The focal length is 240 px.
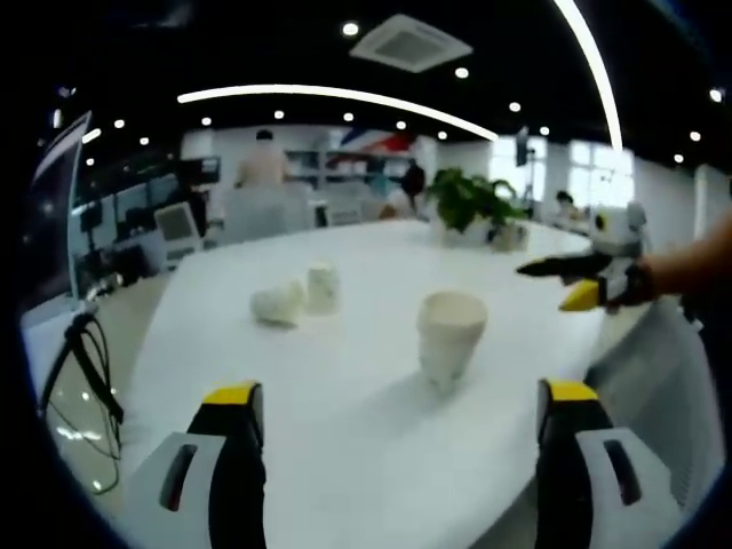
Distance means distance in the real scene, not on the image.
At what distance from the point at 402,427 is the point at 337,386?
9.5 cm

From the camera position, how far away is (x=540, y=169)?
4.284 meters

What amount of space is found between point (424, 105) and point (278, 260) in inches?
201.26

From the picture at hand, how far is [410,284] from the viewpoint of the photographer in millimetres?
560

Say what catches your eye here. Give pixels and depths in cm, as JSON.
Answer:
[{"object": "white table", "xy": [343, 435], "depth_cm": 20.6}, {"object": "upright cup", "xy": [321, 288], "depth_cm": 41.5}, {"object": "white paper cup", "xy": [450, 334], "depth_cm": 21.8}, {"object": "potted plant", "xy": [469, 195], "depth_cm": 78.3}, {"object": "person", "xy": [265, 160], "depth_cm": 194.5}]

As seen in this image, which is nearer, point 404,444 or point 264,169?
point 404,444

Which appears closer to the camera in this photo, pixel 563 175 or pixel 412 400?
pixel 412 400

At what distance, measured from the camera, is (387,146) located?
5520 millimetres

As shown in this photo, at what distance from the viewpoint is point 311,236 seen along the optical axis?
1052mm

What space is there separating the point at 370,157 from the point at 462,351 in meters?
5.985

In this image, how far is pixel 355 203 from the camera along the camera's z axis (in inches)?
120.70

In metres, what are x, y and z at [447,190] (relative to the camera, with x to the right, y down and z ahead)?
(0.211, -0.335, 0.844)

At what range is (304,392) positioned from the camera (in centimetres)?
25.4

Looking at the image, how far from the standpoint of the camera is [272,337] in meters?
0.349

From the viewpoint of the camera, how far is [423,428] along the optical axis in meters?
0.216

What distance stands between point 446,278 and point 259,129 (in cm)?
526.8

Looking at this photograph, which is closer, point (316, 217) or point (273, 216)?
point (273, 216)

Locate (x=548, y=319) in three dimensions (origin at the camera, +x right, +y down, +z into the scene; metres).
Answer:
(0.312, 0.076, 0.406)
